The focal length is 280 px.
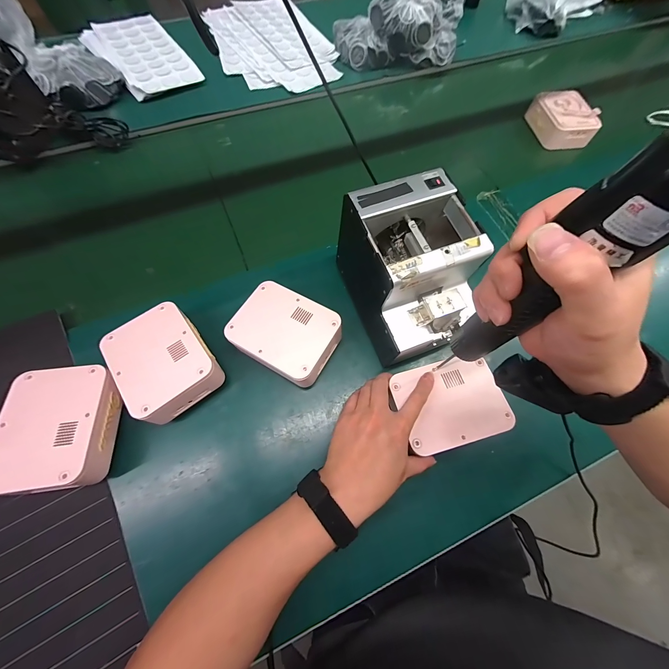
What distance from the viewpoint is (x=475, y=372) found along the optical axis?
351 millimetres

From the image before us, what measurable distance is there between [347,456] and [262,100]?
2.426ft

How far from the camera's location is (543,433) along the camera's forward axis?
1.262 ft

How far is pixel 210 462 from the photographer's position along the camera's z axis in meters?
0.352

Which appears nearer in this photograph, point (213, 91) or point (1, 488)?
point (1, 488)

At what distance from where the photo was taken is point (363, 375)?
15.69 inches

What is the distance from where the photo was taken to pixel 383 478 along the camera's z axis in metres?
0.270

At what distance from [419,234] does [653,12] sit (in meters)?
1.404

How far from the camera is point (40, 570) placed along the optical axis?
1.104ft

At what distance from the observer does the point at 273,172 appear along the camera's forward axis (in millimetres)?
577

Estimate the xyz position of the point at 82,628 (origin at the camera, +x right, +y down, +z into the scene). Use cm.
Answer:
(-29.3, 34.1, 33.0)

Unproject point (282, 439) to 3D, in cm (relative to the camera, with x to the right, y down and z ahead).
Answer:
(-6.6, 13.4, 36.3)

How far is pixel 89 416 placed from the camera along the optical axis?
1.011 feet

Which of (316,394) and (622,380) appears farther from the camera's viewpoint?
(316,394)

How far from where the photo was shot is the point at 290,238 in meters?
0.639

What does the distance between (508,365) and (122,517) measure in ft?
1.446

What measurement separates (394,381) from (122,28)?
1.040m

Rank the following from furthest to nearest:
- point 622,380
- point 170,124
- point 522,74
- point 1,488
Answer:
point 522,74, point 170,124, point 1,488, point 622,380

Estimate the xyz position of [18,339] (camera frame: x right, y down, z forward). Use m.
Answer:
(-0.459, 0.007, 0.413)

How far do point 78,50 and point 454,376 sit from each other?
3.059 feet

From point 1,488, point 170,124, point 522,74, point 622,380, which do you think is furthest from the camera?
point 522,74

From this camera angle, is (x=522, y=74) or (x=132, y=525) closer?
(x=132, y=525)

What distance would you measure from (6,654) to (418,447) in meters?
0.467
